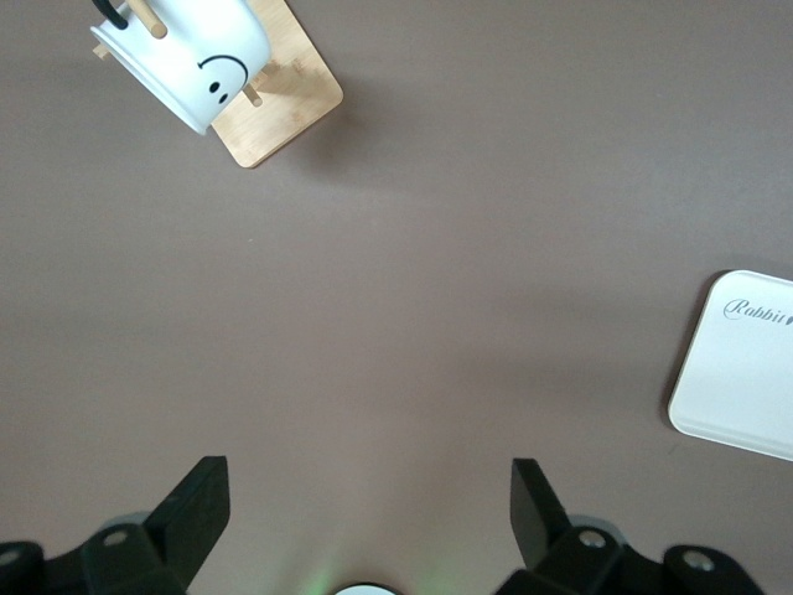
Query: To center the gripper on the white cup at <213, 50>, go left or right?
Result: Left
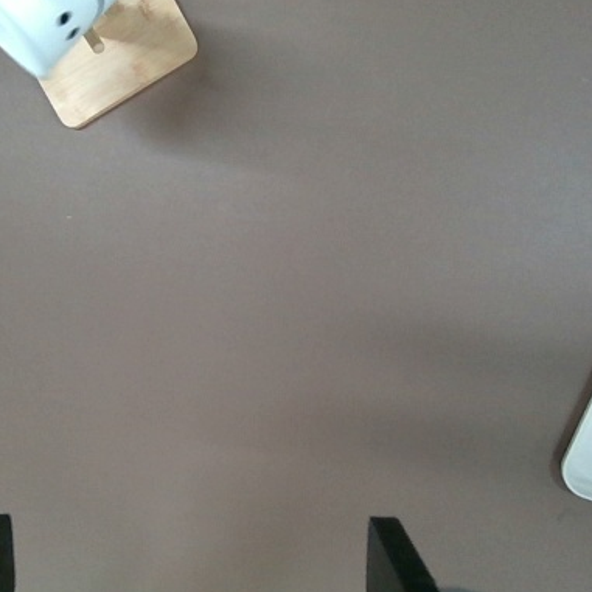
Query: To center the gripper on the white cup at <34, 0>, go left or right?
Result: Left
